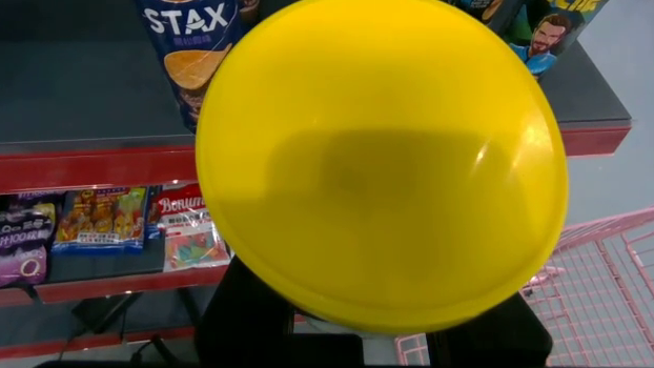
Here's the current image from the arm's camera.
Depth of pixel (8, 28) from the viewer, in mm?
385 mm
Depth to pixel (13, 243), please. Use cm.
66.2 cm
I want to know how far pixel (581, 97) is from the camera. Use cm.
42.9 cm
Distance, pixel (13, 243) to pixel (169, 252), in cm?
29.0 cm
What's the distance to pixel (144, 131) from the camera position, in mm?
332 mm
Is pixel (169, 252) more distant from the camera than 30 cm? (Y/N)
Y
